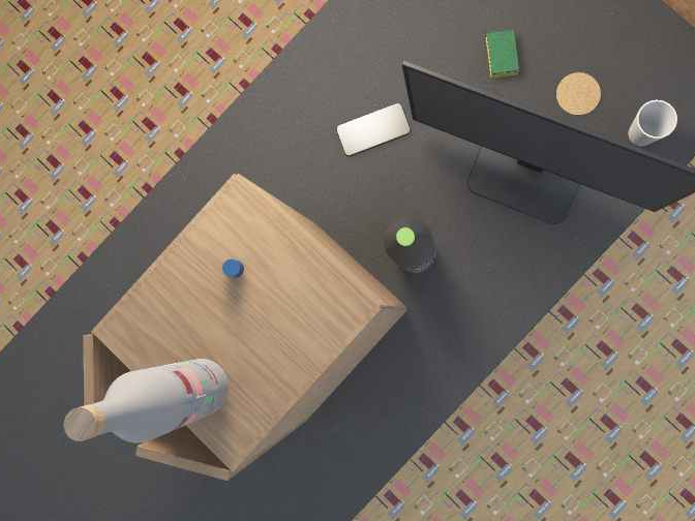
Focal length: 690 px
What's the 3D distance the cup seen at <653, 122> to the phone seen at <373, 129>? A rough figure will do.
=> 0.6 meters
distance camera the bottle seen at <152, 402>
A rough figure will do.
=> 0.7 meters
What's the distance to the cap seen at <233, 268> from the camera position? A rough figure will do.
=> 0.9 meters
I need to know which of the cup seen at <653, 122> and the point at <165, 274> is farther from the camera.
=> the cup seen at <653, 122>
